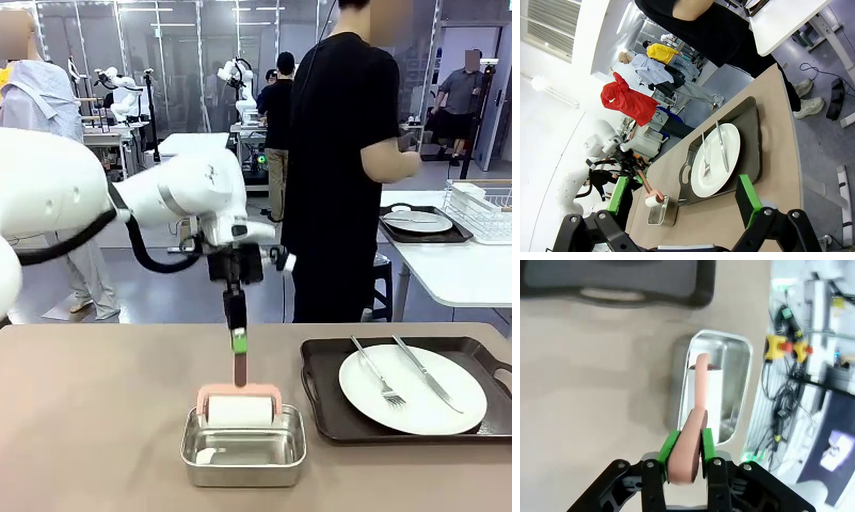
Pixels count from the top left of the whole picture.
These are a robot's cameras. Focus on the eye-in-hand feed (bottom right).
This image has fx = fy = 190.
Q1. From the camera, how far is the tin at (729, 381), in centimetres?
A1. Around 34.4 cm.

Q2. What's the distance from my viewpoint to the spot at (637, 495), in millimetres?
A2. Looks like 333 mm.

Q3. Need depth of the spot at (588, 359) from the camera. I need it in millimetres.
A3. Looks like 226 mm.

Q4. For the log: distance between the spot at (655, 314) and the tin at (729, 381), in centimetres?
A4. I get 17.7 cm.

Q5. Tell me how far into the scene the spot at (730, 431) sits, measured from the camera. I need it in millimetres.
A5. Roughly 340 mm.

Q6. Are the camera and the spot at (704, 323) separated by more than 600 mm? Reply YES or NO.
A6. NO

